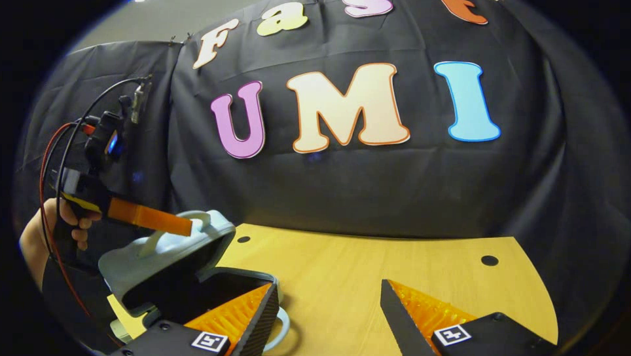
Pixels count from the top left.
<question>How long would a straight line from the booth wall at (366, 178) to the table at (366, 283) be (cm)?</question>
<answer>Approximately 36.5 centimeters.</answer>
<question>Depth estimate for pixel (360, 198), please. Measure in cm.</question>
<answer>It's 68.3 centimeters away.</answer>
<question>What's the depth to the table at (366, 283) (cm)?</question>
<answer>Estimated at 45.7 centimeters.</answer>
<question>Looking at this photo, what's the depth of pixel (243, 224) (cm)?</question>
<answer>91.3 centimeters from the camera.</answer>
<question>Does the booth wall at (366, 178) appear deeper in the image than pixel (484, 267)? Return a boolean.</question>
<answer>True</answer>
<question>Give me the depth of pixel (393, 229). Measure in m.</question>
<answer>Its depth is about 0.662 meters.</answer>
